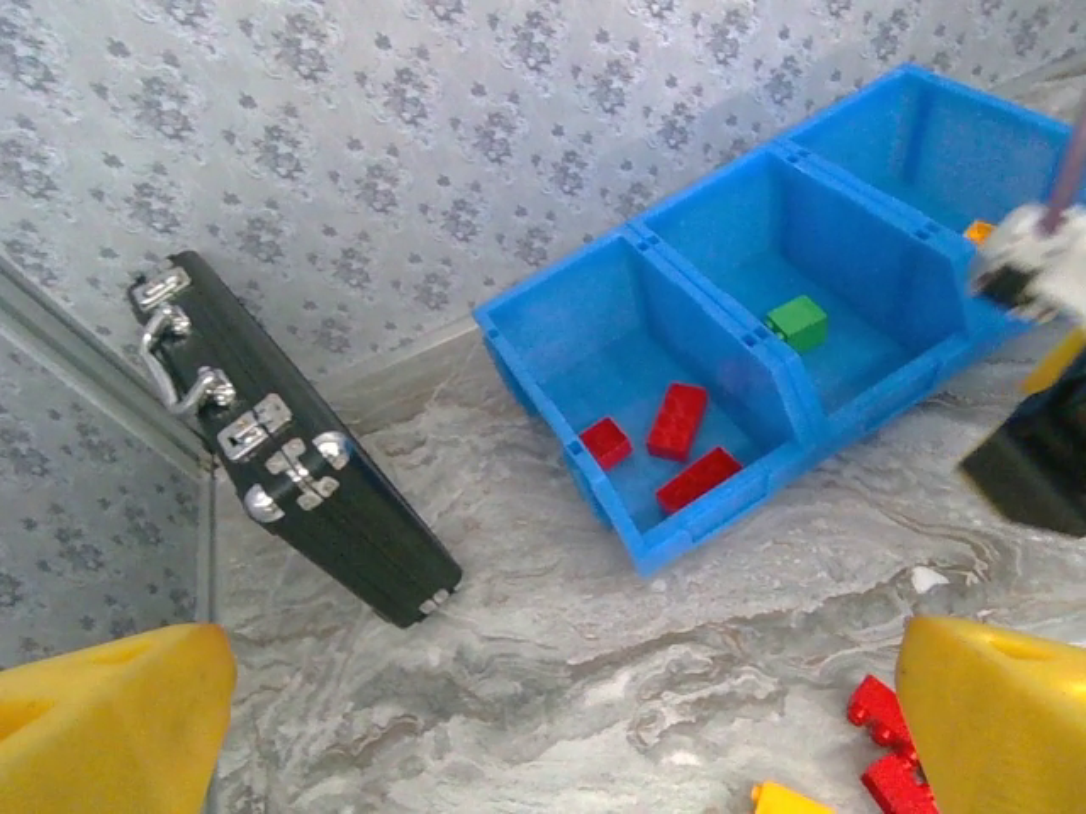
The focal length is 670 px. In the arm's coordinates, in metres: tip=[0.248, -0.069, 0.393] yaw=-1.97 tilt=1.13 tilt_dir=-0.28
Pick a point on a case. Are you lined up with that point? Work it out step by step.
Case: at (291, 458)
Where the gripper would land if it went straight down: below the image
Offset right in the image ≈ -0.192 m
Offset up in the image ≈ 0.171 m
Image right, in the arm's axes = (cos(yaw), sin(yaw)) = (cos(-1.97), sin(-1.97)) = (-0.389, -0.921)
Image up, in the arm's axes = (-sin(yaw), cos(yaw)) = (0.921, -0.389)
Move = offset right × image right + offset up × image up = -0.192 × (-0.389, -0.921) + 0.171 × (0.921, -0.389) = (0.232, 0.110) m
New position = tip + move = (0.248, -0.069) + (0.232, 0.110) = (0.480, 0.041) m
Distance to move = √(0.232² + 0.110²) = 0.257 m
Lined up (within 0.02 m)? 0.257 ≥ 0.02, so no
